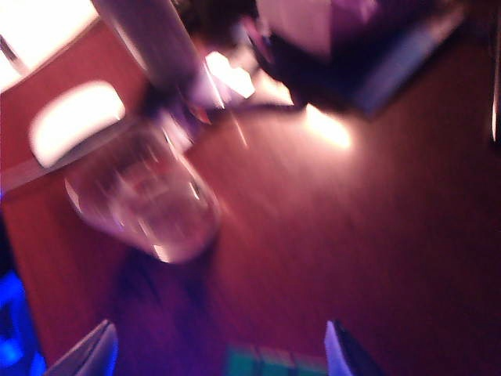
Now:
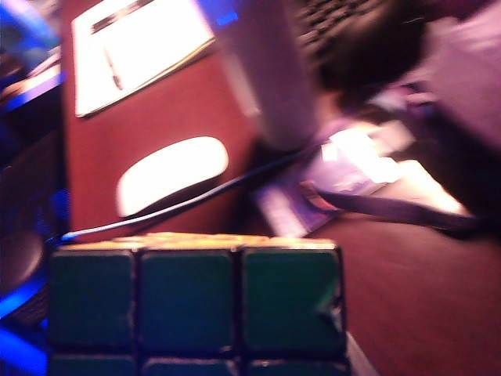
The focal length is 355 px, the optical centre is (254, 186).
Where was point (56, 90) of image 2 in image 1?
out of view
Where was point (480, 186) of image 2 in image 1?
[308, 81]
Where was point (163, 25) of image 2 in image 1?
[48, 3]
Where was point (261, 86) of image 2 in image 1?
[133, 29]
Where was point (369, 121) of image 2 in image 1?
[232, 52]
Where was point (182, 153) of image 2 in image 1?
[83, 107]
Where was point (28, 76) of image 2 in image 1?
out of view
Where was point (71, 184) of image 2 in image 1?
out of view
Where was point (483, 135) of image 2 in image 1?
[303, 43]
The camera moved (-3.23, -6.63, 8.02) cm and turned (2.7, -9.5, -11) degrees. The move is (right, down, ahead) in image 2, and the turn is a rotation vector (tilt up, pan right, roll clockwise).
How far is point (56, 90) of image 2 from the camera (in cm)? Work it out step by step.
Match in image 1: out of view, so can't triangulate
Estimated depth ≈ 91.8 cm
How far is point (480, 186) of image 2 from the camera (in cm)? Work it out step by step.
Match in image 1: (308, 81)
Lens distortion: small
With the camera's turn undone = (308, 81) rotated by (-2.7, 9.5, 11) degrees = (387, 113)
Shift in x = 387 - 480 = -93 px
Pixels from centre = 387 - 254 = 133 px
Depth = (focal length × move right - pixels from centre × move ahead) / shift = (355 × (-3.23) - 133 × 8.02) / (-93) = (-1146.65 - 1066.66) / (-93) = -2213.31 / (-93) = 23.8 cm
